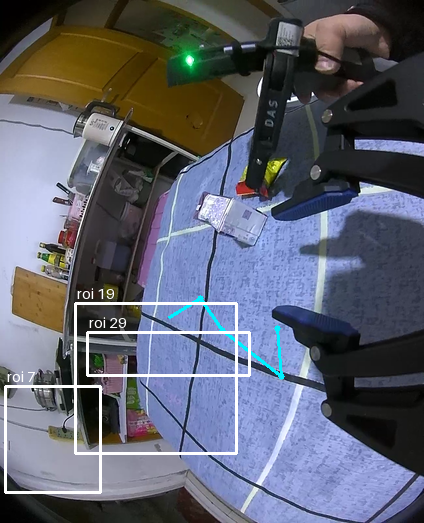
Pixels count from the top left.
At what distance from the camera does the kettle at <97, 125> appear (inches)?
24.0
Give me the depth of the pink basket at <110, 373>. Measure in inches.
28.6
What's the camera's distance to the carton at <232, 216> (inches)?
7.5
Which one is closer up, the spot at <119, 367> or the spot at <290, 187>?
spot at <290, 187>
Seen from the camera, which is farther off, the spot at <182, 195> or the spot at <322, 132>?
spot at <182, 195>
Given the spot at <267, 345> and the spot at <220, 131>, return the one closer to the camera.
spot at <267, 345>
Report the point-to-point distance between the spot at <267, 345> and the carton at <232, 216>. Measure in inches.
5.1
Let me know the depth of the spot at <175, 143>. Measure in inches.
40.3
